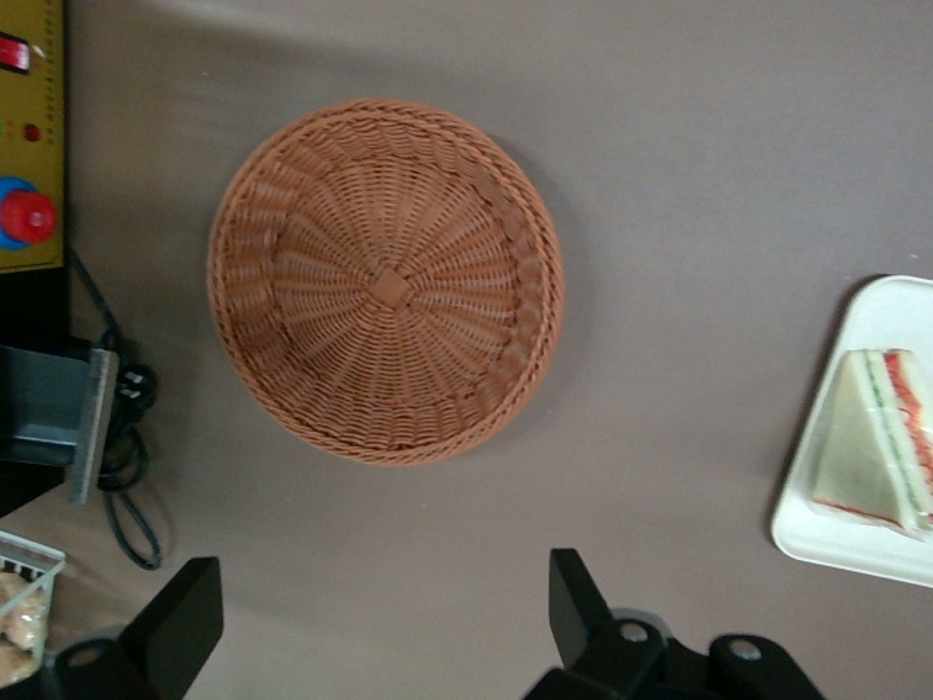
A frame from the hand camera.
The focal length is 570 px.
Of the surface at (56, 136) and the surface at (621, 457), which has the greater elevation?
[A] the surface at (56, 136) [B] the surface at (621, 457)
A
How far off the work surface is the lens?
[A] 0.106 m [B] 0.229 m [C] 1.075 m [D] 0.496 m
D
